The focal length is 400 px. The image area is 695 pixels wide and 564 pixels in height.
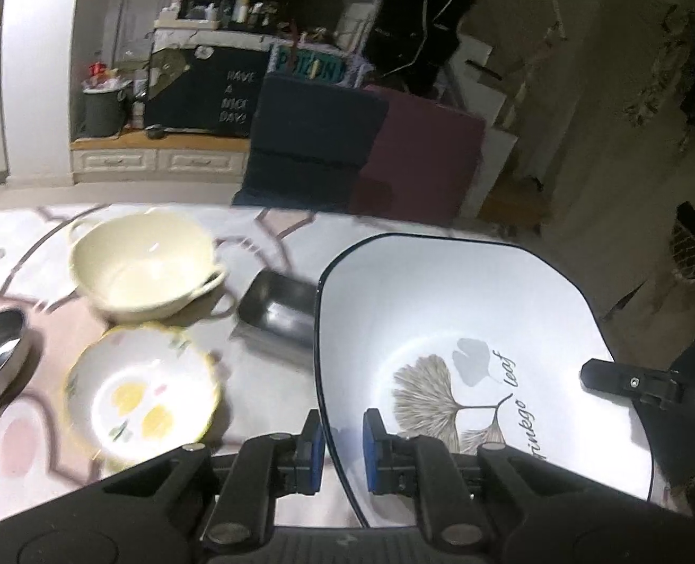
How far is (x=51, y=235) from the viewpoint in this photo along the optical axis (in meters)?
0.451

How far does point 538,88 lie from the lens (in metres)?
2.321

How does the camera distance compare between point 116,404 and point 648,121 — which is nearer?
point 116,404

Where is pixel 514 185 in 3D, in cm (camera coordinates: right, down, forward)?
(135.2, -81.8, 297.1)

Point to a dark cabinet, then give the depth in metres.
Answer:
(219, 94), 1.833 metres

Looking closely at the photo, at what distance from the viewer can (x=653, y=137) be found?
76.17 inches

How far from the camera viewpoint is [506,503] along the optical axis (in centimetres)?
6.7

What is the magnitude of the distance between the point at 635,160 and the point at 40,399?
3.073 meters

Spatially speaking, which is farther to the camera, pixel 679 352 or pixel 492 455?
pixel 679 352

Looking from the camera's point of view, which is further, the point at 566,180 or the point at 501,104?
the point at 566,180

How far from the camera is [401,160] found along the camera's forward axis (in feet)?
6.565

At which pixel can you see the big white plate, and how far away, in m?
(452, 322), 0.213 m

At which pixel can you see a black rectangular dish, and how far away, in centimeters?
[277,311], 46.7 centimeters

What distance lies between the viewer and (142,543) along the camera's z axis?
1.87 inches

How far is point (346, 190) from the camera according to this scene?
1326mm

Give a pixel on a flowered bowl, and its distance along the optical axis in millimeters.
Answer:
[143, 390], 329 millimeters

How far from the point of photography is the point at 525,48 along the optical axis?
189.3 cm

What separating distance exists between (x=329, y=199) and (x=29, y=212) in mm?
981

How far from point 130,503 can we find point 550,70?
10.238 ft

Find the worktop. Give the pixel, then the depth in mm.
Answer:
[261, 237], 568 mm

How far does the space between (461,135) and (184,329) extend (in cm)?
202.1

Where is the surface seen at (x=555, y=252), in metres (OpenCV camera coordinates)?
(1.640, -0.271, 2.831)
